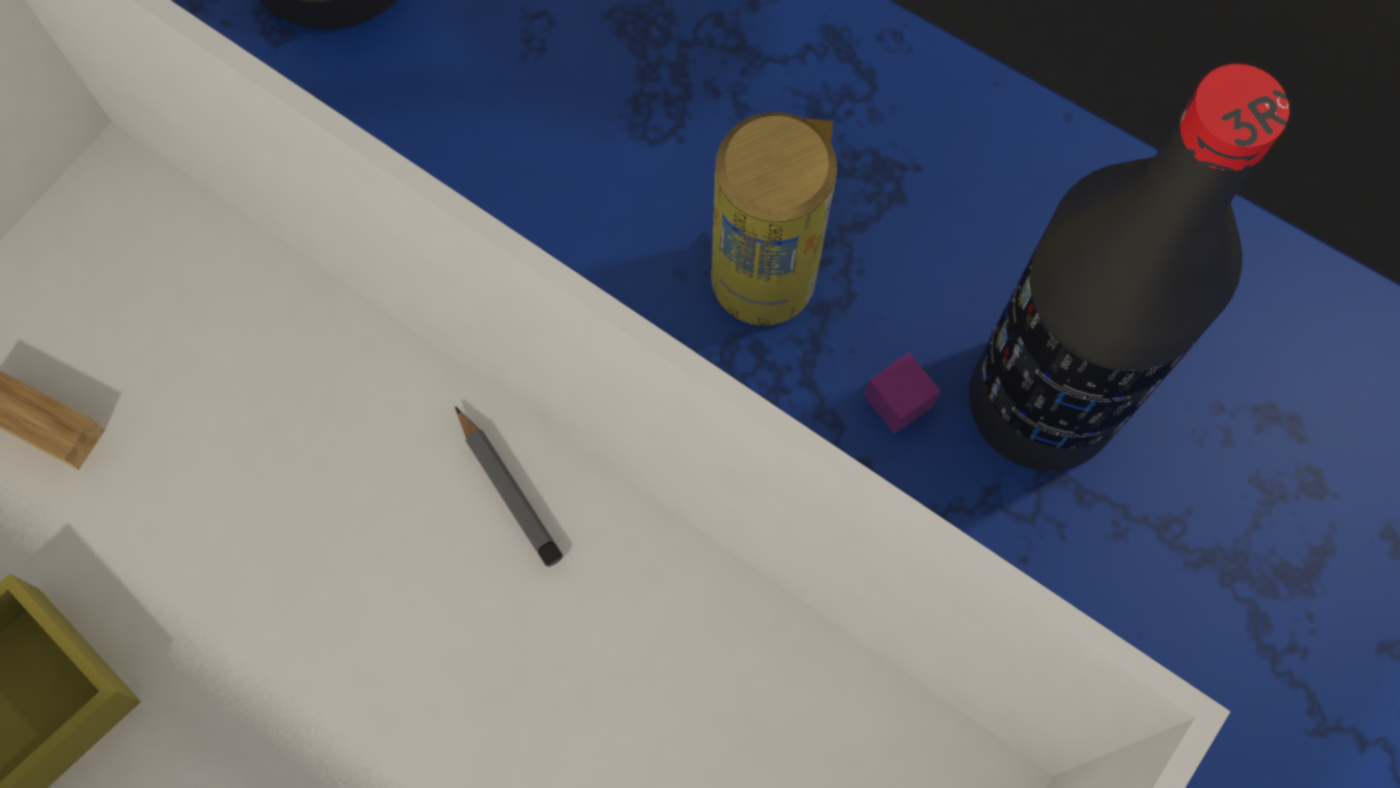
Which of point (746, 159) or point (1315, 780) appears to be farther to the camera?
point (1315, 780)

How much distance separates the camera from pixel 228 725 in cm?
74.2

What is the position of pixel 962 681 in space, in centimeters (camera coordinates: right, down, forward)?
(11.5, 12.6, 69.5)

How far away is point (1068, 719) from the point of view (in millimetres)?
637

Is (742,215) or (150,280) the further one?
(150,280)

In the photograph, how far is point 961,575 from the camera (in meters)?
0.564

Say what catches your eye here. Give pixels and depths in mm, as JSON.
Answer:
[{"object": "can", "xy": [770, 216], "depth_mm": 686}, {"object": "cube", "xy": [902, 393], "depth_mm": 774}]

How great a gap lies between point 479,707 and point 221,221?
0.288 metres

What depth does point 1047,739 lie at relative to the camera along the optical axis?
687mm

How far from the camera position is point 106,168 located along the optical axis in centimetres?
83.3

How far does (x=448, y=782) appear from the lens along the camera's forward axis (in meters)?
0.735

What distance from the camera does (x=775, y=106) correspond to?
0.851 meters

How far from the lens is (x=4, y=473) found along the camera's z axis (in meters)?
0.780

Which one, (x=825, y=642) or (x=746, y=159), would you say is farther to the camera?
(x=825, y=642)

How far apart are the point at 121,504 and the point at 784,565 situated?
325 millimetres

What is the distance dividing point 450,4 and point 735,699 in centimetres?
40.6

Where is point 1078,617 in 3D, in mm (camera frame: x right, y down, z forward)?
(129, 76, 543)

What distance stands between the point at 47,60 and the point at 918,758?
1.749 ft
